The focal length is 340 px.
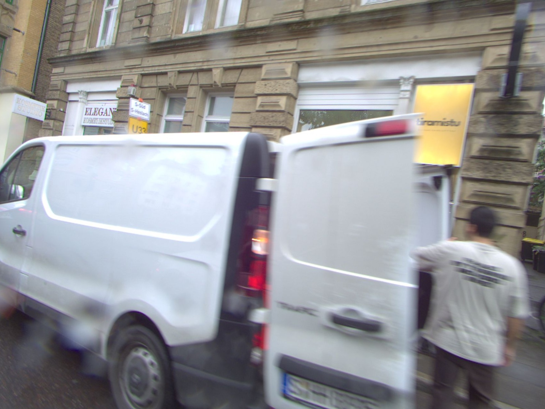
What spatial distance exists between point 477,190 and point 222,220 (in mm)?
4583

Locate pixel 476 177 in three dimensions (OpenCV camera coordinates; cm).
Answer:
(318, -41, 511)

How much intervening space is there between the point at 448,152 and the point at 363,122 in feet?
15.8

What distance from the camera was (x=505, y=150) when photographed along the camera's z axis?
4.94m

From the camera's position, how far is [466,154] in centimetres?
551

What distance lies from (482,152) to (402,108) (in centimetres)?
460

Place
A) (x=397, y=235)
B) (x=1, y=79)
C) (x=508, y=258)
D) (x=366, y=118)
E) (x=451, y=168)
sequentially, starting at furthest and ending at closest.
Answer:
(x=1, y=79), (x=451, y=168), (x=508, y=258), (x=366, y=118), (x=397, y=235)

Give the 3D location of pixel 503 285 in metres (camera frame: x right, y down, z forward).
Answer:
(1.43, 0.48, 2.00)

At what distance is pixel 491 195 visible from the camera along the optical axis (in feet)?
16.2

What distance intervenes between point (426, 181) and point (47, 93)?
15.0 m

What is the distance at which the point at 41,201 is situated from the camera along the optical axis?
10.1 ft

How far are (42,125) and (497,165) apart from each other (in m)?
14.3

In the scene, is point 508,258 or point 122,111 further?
point 122,111

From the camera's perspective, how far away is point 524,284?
1.99 meters

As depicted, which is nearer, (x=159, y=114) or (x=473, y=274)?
(x=473, y=274)

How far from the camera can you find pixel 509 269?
79.6 inches

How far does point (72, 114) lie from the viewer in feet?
41.1

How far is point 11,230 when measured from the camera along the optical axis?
134 inches

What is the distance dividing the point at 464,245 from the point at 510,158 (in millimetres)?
3716

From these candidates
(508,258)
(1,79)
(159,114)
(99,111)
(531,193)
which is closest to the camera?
(508,258)

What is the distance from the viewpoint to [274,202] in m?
1.73

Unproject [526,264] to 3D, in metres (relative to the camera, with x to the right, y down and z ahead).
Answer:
(1.58, 0.36, 2.01)

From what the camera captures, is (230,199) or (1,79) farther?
(1,79)
